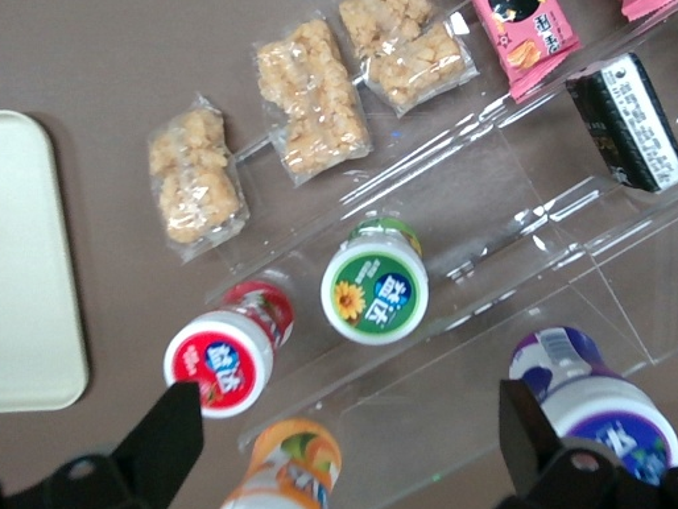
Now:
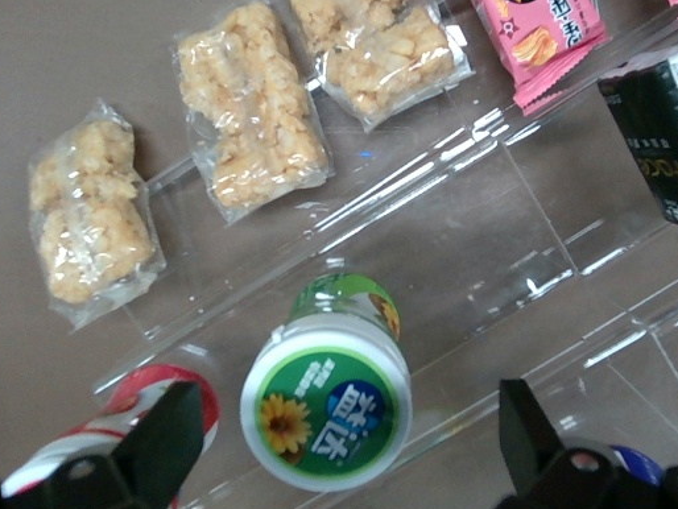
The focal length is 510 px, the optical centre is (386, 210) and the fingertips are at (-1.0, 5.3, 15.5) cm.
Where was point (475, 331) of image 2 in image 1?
[476, 264]
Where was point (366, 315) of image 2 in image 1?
[399, 237]
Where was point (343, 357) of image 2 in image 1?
[385, 258]
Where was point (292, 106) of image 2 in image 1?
[344, 98]
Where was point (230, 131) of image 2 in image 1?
[297, 116]
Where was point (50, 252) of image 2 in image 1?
[167, 205]
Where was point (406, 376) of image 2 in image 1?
[425, 275]
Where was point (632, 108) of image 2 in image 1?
[584, 101]
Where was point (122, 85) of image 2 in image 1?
[212, 81]
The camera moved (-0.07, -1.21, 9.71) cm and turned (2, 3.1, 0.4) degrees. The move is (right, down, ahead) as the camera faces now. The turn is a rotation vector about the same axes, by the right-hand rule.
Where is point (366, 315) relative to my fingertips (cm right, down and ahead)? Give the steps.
In image 1: (399, 237)
Lens distortion: small
With the camera's turn undone = (399, 237) rotated by (-2, -3.1, -0.4) degrees = (372, 255)
Parallax in y = 255 - 315 = -60 px
Pixels from centre = 255 - 210 = 45 px
Depth = (focal length * move down - pixels from centre * move ahead) / parallax = (510 * (-1.21) - 45 * 9.71) / (-60) = (-617.1 - 436.95) / (-60) = -1054.05 / (-60) = 17.6 cm
Right of the camera = (x - centre x) * depth / focal length = (366 - 386) * 17.6 / 510 = -0.7 cm
Down from the camera = (y - centre y) * depth / focal length = (315 - 210) * 17.6 / 510 = 3.6 cm
From the fingertips = (right, down, depth) - fingertips = (-0.7, 3.6, 17.6) - (-1.0, 5.3, 15.5) = (0.3, -1.7, 2.1) cm
Would closing now pinch that exact spot? no
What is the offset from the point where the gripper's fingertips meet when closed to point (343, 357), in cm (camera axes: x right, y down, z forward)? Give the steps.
In image 1: (385, 258)
Lens distortion: small
With the camera's turn undone = (385, 258) rotated by (-2, -3.1, -0.4) degrees = (358, 276)
Parallax in y = 276 - 357 = -81 px
Pixels from centre = 276 - 210 = 66 px
Depth = (focal length * move down - pixels from centre * move ahead) / parallax = (510 * (-1.21) - 66 * 9.71) / (-81) = (-617.1 - 640.86) / (-81) = -1257.96 / (-81) = 15.5 cm
Right of the camera = (x - centre x) * depth / focal length = (343 - 386) * 15.5 / 510 = -1.3 cm
Down from the camera = (y - centre y) * depth / focal length = (357 - 210) * 15.5 / 510 = 4.5 cm
From the fingertips = (right, down, depth) - fingertips = (-1.3, 4.5, 15.5) - (-1.0, 5.3, 15.5) = (-0.3, -0.8, 0.0) cm
Would closing now pinch that exact spot? yes
